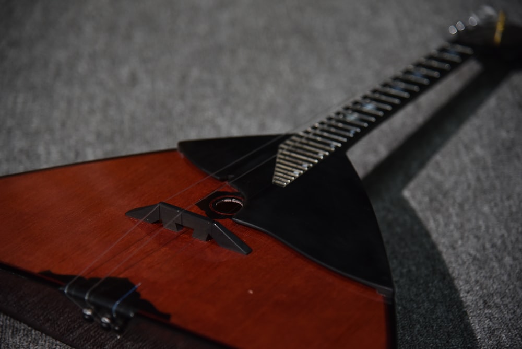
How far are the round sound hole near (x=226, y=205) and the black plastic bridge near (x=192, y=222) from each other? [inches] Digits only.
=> 2.3
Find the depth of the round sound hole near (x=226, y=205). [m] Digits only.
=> 0.639
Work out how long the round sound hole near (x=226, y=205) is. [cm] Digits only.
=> 2.6
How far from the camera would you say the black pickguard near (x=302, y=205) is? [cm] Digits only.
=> 61.5
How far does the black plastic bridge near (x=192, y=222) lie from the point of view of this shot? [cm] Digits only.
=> 58.7
